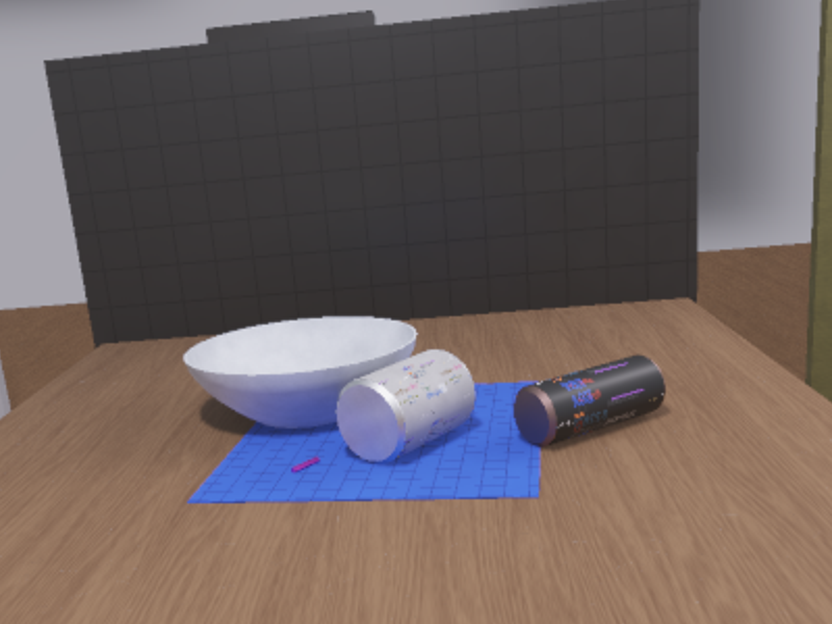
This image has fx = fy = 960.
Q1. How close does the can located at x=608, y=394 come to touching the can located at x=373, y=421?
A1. ~3.9 cm.

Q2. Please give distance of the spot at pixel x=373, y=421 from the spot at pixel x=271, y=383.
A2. ~11.1 cm.

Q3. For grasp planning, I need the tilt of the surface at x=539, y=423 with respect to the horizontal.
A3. ~90°.

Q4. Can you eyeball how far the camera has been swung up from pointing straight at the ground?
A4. ~78°.

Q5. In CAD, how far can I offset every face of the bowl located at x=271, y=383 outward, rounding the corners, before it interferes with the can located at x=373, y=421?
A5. ~1.3 cm.

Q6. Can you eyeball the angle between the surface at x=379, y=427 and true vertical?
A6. ~0°.

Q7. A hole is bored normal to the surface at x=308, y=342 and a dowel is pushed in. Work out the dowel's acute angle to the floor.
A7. ~35°.

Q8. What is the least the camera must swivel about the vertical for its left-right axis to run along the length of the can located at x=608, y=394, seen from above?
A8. ~34°.

